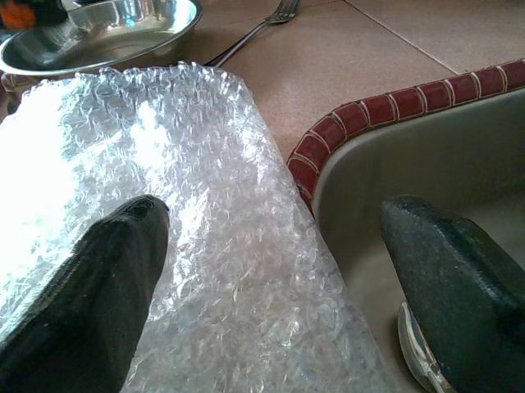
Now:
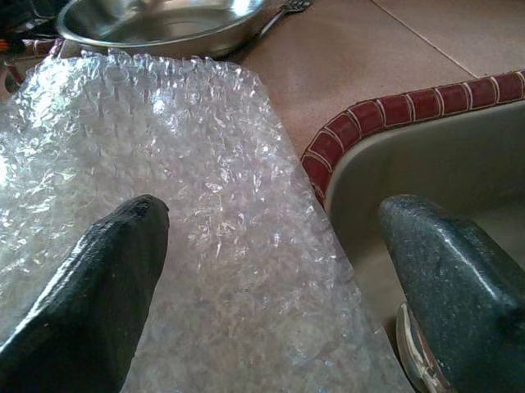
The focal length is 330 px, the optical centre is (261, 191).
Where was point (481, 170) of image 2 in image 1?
[471, 165]
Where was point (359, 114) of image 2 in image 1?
[344, 116]
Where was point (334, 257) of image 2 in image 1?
[316, 250]
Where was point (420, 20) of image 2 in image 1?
[402, 23]
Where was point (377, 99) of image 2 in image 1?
[361, 101]
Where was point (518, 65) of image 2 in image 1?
[498, 59]
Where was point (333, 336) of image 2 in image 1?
[314, 325]
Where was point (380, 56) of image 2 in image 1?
[364, 59]
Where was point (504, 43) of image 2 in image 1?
[484, 41]
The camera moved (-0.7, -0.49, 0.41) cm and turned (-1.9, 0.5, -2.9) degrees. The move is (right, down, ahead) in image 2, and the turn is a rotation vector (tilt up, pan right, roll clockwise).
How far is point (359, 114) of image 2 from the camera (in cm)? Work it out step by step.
In image 1: (344, 116)
Lens distortion: small
With the camera's turn undone = (344, 116) rotated by (1.9, -0.5, 2.9) degrees = (346, 109)
Parallax in x = 346 - 359 = -13 px
Pixels from centre = 346 - 261 = 85 px
Depth = (focal length · move right - pixels from centre · move ahead) / parallax = (330 · (-0.7) - 85 · 0.41) / (-13) = (-231 - 34.85) / (-13) = -265.85 / (-13) = 20.5 cm
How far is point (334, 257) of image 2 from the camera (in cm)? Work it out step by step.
In image 1: (316, 250)
Lens distortion: small
With the camera's turn undone = (316, 250) rotated by (1.9, -0.5, 2.9) degrees = (310, 241)
Parallax in x = 310 - 334 = -24 px
Pixels from centre = 310 - 261 = 49 px
Depth = (focal length · move right - pixels from centre · move ahead) / parallax = (330 · (-0.7) - 49 · 0.41) / (-24) = (-231 - 20.09) / (-24) = -251.09 / (-24) = 10.5 cm
